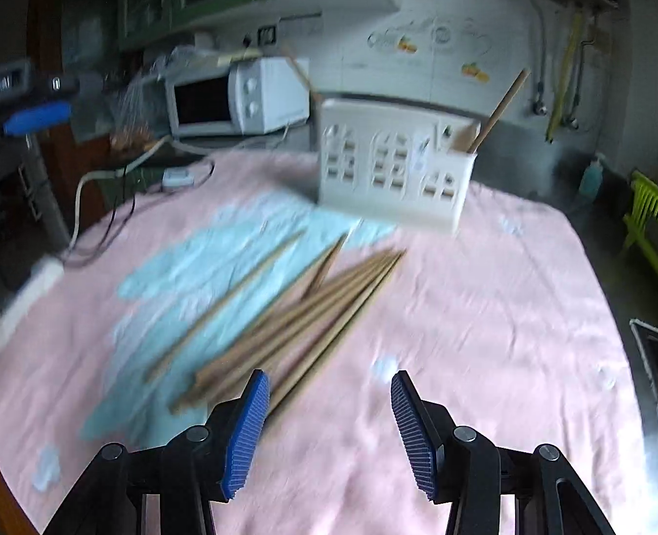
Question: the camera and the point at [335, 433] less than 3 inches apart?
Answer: Nope.

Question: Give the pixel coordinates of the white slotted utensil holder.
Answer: [391, 169]

